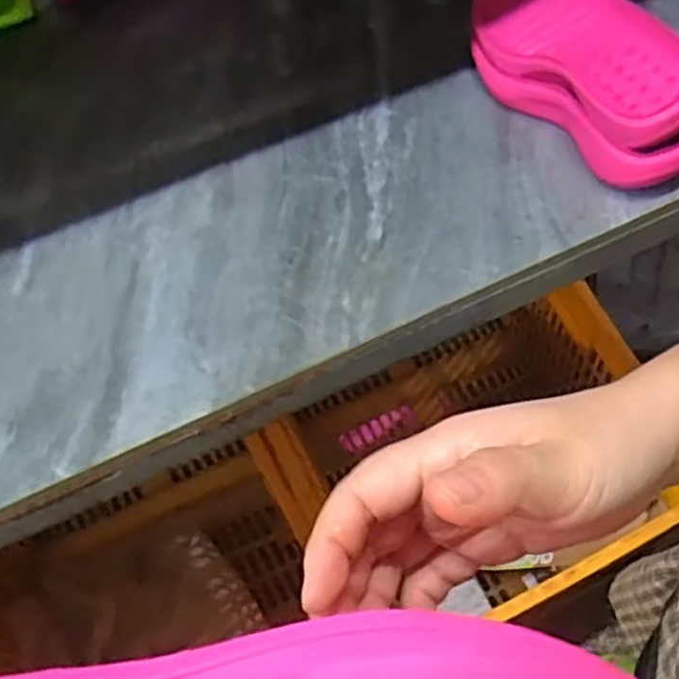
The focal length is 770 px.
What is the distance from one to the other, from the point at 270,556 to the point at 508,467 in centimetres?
117.2

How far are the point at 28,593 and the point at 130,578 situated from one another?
0.133 m

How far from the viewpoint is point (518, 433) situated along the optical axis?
24.1 cm

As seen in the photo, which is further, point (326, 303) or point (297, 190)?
point (297, 190)

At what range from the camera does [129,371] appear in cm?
58.7

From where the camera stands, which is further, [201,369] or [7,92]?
[7,92]

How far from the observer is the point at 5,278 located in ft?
2.246

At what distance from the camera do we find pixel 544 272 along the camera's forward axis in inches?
22.12

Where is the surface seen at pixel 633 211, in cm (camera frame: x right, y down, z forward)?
(22.4, -9.7, 56.2)

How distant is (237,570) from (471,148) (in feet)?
2.869

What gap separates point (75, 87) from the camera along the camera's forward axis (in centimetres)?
91.5

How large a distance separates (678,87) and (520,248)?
0.157m

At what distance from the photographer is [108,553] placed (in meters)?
1.252

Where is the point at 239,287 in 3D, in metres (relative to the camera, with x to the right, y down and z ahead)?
(-0.067, -0.035, 0.611)

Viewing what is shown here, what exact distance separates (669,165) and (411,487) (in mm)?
409

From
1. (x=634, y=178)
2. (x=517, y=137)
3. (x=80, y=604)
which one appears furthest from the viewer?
(x=80, y=604)

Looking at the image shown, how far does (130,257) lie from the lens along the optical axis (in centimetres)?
65.8

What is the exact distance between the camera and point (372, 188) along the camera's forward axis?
0.648m

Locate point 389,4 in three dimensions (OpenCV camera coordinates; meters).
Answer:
(0.060, -0.335, 0.831)

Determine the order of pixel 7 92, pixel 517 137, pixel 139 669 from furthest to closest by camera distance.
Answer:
pixel 7 92
pixel 517 137
pixel 139 669

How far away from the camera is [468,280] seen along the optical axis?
0.561m

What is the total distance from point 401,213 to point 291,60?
276 mm

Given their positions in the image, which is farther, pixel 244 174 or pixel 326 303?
pixel 244 174
